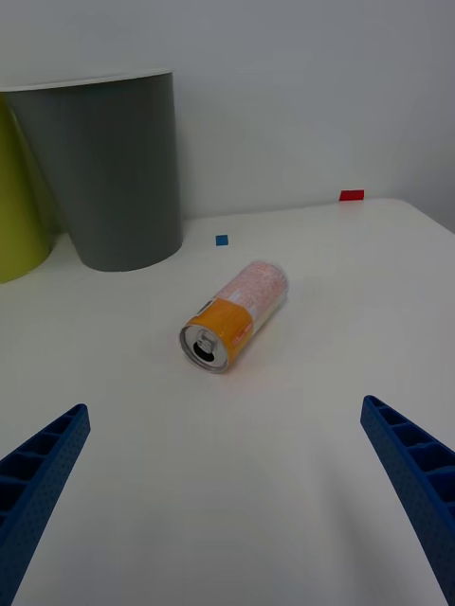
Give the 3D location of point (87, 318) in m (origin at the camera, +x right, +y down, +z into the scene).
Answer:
(-0.155, 0.015, 0.425)

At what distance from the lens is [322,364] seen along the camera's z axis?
1.102ft

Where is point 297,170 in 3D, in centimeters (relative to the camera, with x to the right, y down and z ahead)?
(12.3, -22.7, 62.4)

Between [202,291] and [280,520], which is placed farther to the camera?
[202,291]

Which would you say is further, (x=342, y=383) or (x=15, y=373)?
(x=15, y=373)

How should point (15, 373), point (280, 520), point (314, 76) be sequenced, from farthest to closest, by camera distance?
point (314, 76), point (15, 373), point (280, 520)

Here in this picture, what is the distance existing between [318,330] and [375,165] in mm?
398

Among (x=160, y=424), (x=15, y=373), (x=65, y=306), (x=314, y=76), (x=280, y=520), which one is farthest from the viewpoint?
(x=314, y=76)

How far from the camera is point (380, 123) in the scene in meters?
0.587

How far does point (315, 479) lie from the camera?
24.7 cm

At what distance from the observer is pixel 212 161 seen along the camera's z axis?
607 millimetres

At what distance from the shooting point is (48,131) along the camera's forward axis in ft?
1.301

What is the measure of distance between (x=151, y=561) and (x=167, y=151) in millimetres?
423

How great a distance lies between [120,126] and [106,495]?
1.178ft

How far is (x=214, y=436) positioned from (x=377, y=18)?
0.590m

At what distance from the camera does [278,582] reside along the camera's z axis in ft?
0.657

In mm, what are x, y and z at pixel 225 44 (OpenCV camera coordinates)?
(2, -367, 516)

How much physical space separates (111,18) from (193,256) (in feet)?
1.095

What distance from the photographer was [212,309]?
33.5cm

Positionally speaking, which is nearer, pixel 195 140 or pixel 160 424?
pixel 160 424

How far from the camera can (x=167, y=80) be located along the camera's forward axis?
42.3 cm

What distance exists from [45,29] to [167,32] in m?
0.162

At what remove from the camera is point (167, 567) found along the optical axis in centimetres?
21.0
